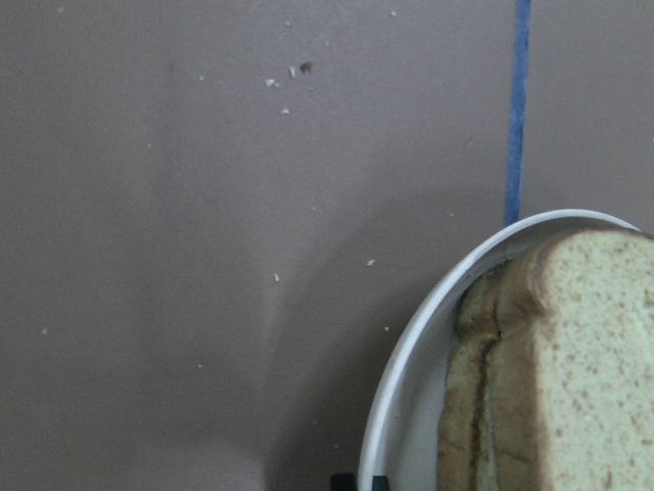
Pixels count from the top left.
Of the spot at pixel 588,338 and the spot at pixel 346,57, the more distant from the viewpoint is the spot at pixel 346,57.
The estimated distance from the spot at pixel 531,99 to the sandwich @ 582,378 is 0.153m.
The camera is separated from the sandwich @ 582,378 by 0.134m.
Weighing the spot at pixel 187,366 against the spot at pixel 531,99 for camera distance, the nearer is the spot at pixel 187,366.
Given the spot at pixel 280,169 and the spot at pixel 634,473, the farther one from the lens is the spot at pixel 280,169.
